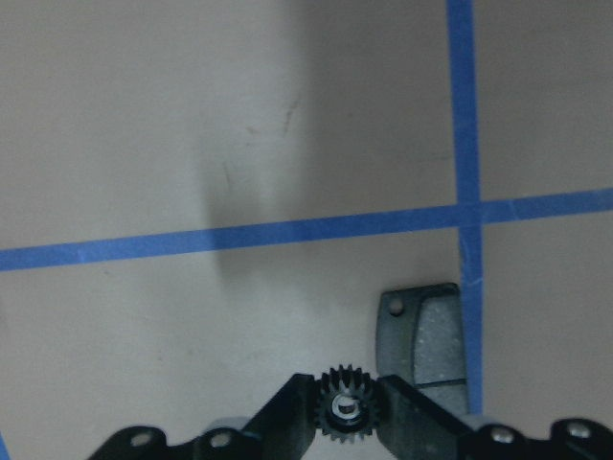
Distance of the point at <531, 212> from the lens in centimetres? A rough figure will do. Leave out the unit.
19

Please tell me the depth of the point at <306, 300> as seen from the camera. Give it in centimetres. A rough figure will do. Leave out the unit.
20

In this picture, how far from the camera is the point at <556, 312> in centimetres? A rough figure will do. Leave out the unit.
21

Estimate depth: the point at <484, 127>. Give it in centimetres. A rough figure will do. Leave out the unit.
18

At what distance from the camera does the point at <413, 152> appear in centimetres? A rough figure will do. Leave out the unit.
18

